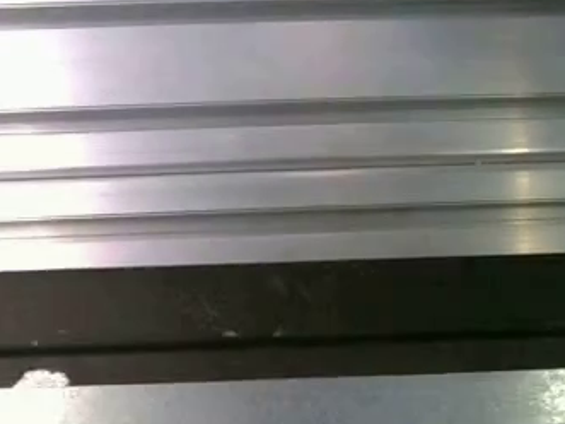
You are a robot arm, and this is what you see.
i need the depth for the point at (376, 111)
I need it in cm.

25.8 cm

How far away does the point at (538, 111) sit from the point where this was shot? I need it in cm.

25.8 cm

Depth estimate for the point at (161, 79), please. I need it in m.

0.258 m

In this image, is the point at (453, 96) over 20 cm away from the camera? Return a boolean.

true

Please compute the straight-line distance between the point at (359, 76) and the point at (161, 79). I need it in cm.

7.3 cm

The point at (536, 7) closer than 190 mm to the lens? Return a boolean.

false

